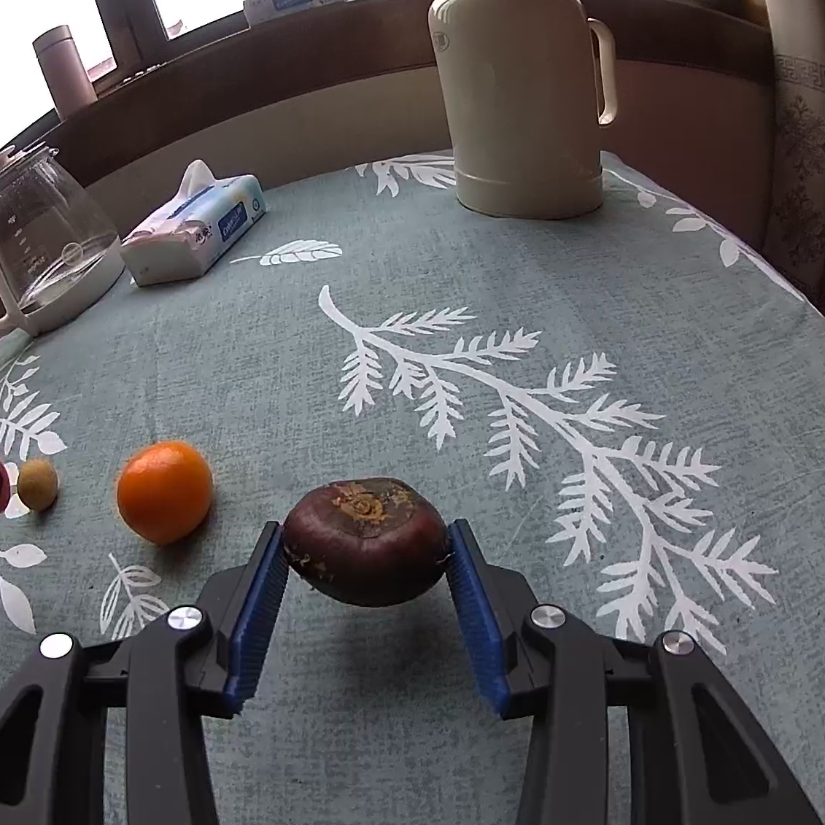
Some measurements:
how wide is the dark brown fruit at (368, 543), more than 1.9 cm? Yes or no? yes
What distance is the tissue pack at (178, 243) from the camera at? 33.0 cm
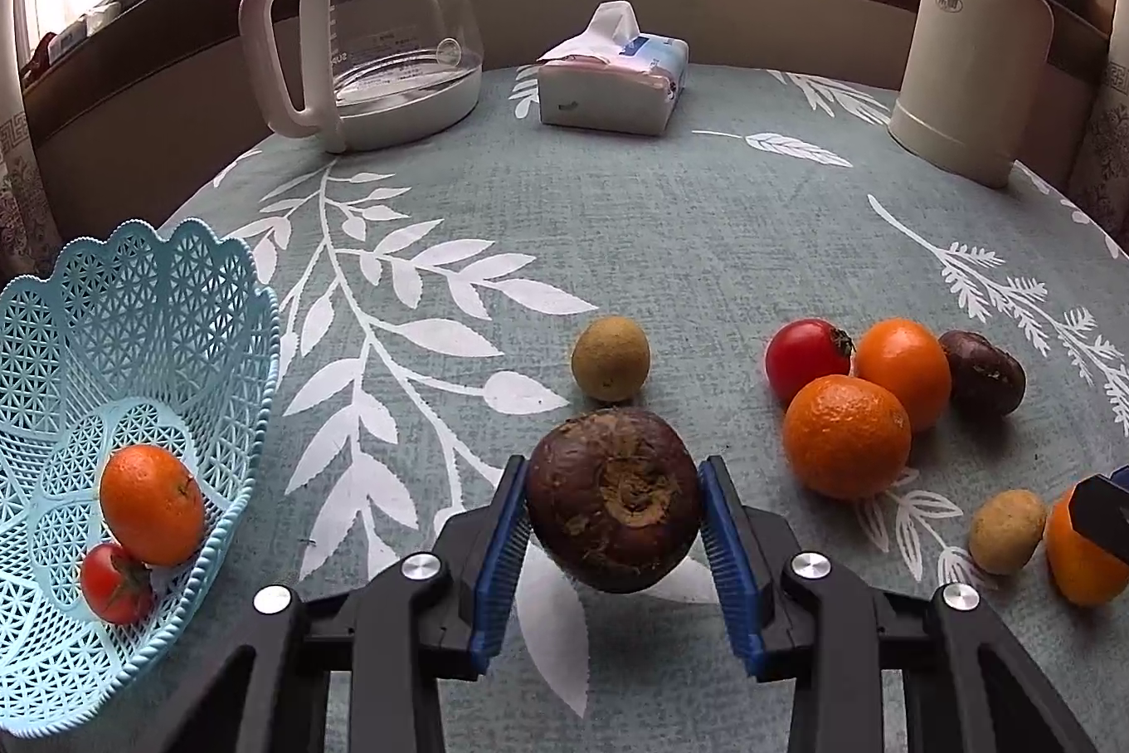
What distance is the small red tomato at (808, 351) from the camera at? 15.9 cm
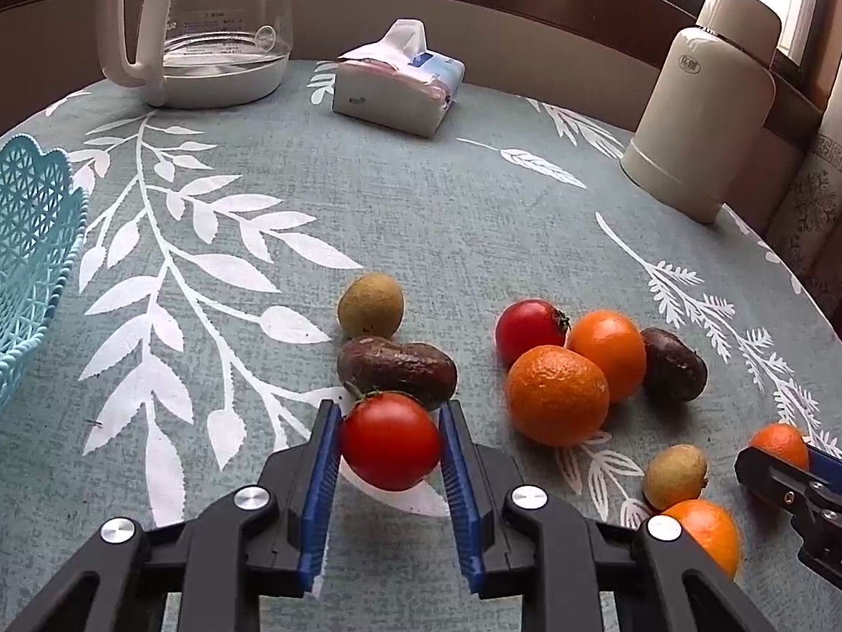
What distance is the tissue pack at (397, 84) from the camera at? 32.9 cm
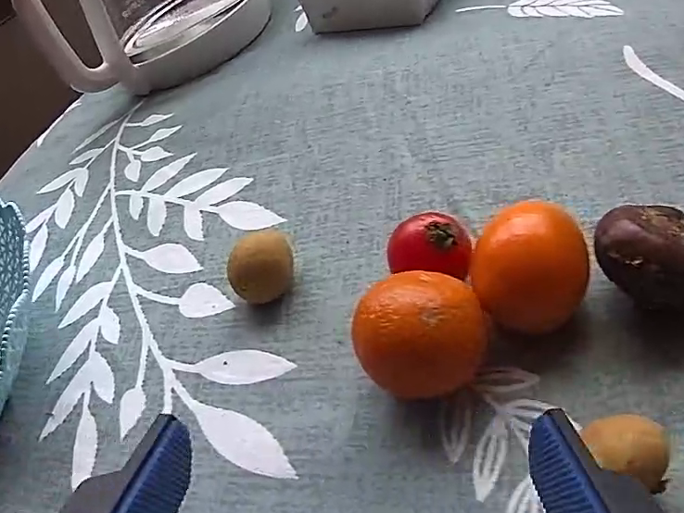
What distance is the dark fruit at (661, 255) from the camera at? 14.2 cm
